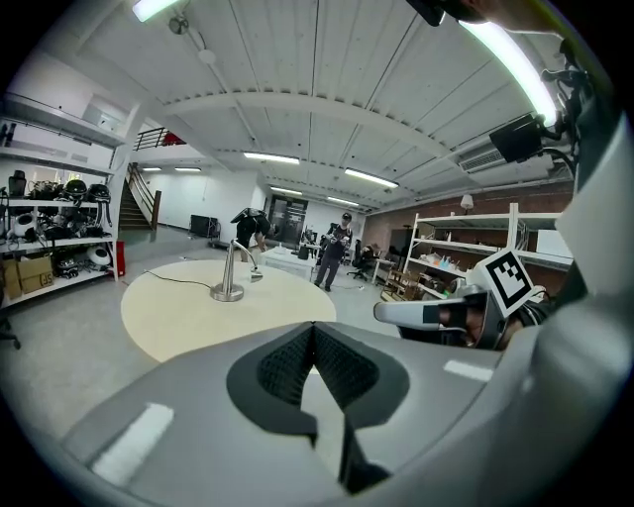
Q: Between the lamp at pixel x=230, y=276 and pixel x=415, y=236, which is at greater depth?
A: Pixel x=415, y=236, by depth.
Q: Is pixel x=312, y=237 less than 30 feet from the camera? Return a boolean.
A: true
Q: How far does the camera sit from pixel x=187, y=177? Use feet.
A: Roughly 13.4 feet.
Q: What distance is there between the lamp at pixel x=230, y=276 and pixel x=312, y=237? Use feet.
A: Looks like 12.7 feet.
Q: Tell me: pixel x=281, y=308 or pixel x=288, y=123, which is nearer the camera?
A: Pixel x=281, y=308 sits closer.
